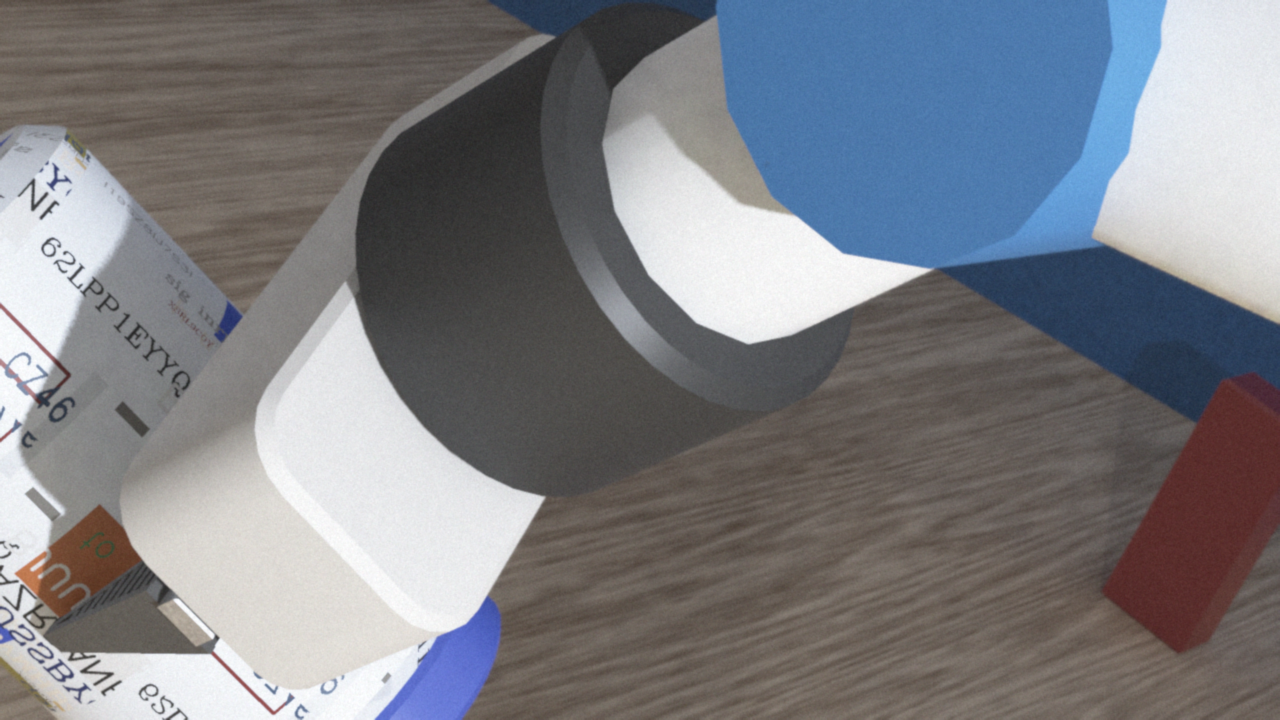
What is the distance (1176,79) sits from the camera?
35.6 cm

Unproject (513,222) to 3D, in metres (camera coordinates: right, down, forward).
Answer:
(-0.020, -0.022, 0.425)

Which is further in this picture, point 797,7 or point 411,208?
point 411,208

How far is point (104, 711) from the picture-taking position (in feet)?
1.748

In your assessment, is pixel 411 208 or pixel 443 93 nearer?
pixel 411 208

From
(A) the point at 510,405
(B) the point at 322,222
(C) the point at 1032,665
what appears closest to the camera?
(A) the point at 510,405

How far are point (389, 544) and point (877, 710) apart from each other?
195.1 cm

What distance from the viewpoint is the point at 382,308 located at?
1.466 feet

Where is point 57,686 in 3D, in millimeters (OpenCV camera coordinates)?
(-117, 65, 534)

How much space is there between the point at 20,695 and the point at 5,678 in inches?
0.78

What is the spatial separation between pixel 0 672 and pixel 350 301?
1.565 metres

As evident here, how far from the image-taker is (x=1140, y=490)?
9.672ft

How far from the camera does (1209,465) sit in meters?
2.604

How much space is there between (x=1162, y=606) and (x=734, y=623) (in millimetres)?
514

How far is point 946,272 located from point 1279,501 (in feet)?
2.477

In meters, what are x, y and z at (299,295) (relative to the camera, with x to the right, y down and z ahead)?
(-0.060, -0.011, 0.472)

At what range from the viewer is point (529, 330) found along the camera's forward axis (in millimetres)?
428

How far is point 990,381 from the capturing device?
304.2cm

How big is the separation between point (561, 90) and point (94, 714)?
7.28 inches

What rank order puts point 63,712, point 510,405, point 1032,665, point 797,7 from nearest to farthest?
point 797,7, point 510,405, point 63,712, point 1032,665

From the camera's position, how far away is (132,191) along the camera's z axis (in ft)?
8.671

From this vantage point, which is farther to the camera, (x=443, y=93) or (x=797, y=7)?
(x=443, y=93)

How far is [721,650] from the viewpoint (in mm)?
2341
